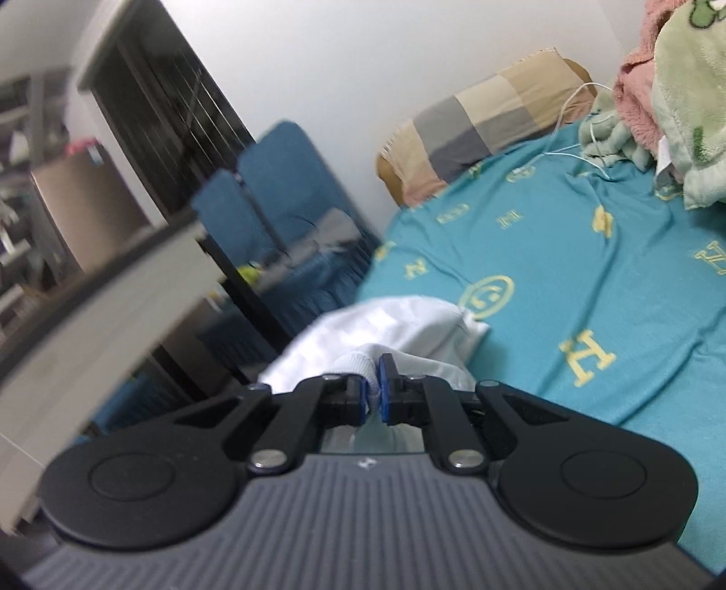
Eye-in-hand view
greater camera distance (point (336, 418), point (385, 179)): point (385, 179)
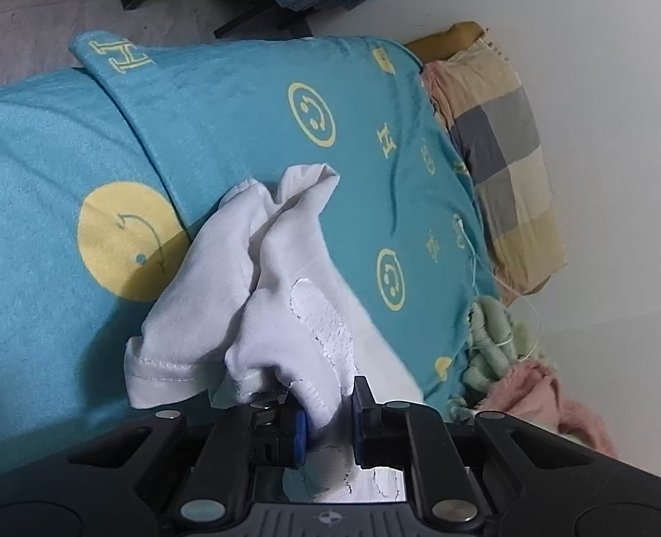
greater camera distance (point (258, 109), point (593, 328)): point (593, 328)
